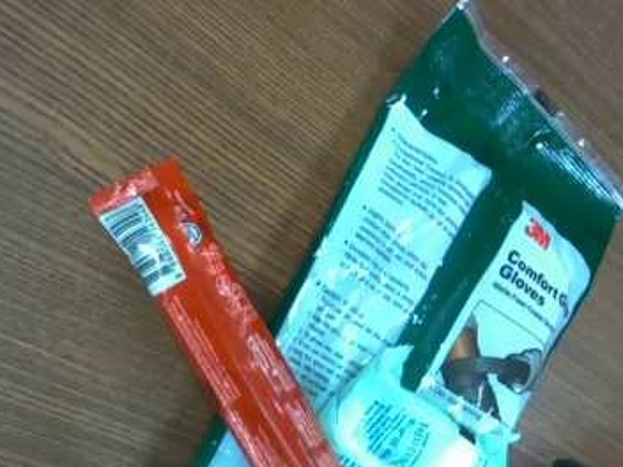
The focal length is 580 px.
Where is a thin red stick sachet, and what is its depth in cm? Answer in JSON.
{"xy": [147, 209], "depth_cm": 19.0}
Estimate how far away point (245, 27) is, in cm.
20.2
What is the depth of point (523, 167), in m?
0.240
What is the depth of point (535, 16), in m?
0.250
